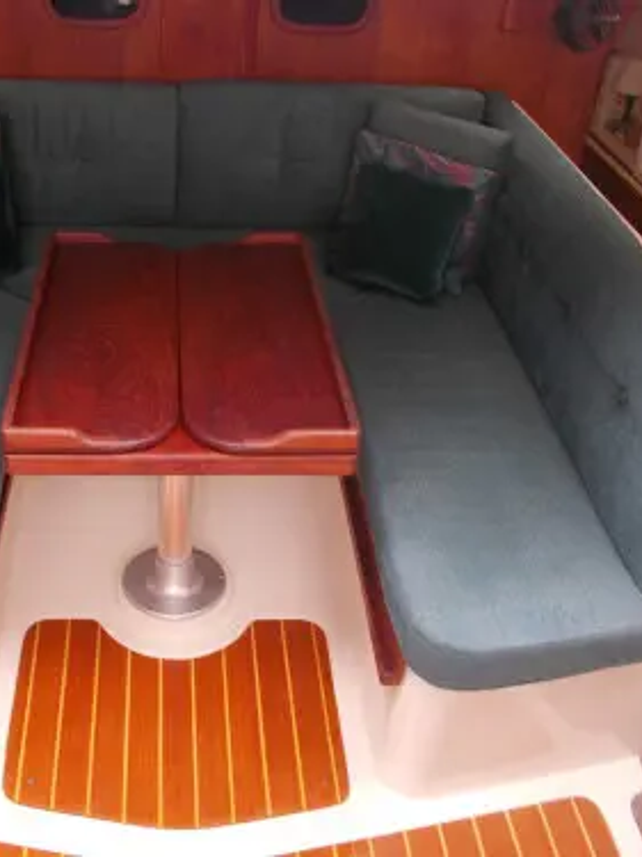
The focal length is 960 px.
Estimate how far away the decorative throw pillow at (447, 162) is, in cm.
258.0
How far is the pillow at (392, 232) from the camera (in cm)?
249.5
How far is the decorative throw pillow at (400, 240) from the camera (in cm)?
249.5
